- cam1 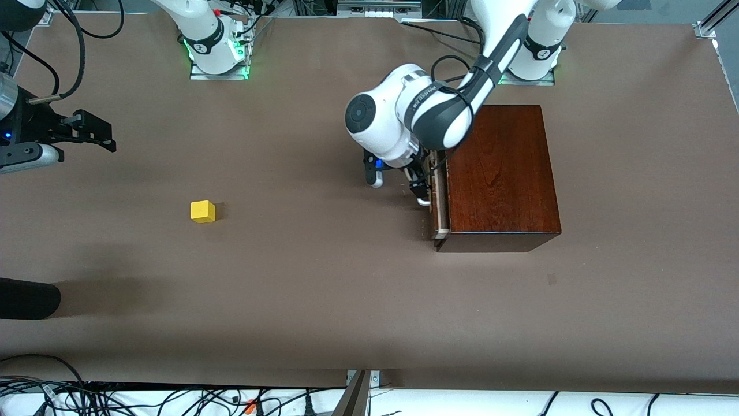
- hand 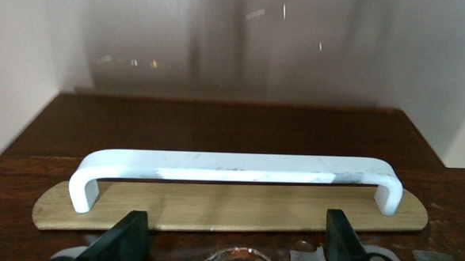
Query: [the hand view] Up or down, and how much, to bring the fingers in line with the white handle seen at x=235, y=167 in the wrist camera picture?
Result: About 3.1 centimeters up.
